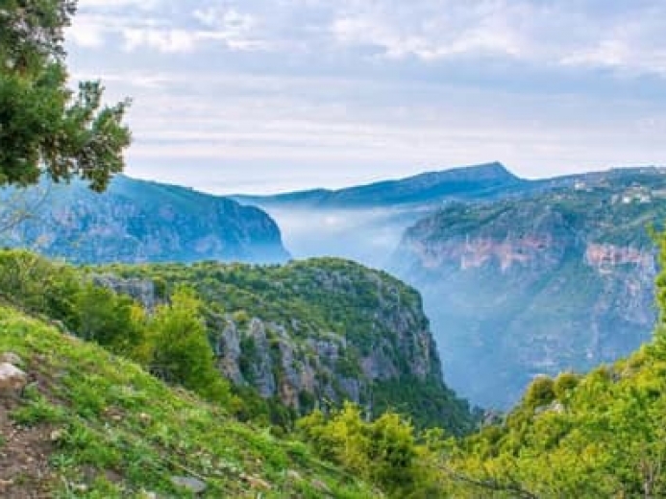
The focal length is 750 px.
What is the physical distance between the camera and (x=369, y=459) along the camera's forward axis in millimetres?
38490

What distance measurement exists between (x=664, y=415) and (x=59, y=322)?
19832 millimetres

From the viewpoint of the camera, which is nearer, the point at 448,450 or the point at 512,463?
the point at 512,463

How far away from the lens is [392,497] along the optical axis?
33.7 meters

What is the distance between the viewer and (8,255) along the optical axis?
47.5 m

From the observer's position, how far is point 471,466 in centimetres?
3743

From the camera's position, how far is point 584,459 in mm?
23299

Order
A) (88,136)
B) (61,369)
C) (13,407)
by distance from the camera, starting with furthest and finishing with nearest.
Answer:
1. (61,369)
2. (13,407)
3. (88,136)

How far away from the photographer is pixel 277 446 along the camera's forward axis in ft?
60.2

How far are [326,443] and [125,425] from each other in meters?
25.6

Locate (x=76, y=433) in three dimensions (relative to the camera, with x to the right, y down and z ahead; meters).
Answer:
(-4.41, 3.16, 12.85)

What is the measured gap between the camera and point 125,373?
19.1 m

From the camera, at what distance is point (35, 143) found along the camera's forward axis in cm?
974

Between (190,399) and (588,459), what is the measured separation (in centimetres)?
1189

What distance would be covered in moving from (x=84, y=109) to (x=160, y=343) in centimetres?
3659

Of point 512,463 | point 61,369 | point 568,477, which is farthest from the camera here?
point 512,463

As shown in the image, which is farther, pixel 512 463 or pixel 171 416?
pixel 512 463

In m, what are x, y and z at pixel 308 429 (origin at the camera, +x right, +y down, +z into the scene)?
(-1.64, 12.29, 50.95)

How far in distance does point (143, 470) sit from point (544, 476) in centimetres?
1401

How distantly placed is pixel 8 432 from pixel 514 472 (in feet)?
55.6

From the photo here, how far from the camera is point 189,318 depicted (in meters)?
46.8

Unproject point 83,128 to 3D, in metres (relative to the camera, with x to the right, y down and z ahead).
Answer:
(-3.40, -1.65, 10.17)

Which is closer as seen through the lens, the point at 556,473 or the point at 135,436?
the point at 135,436
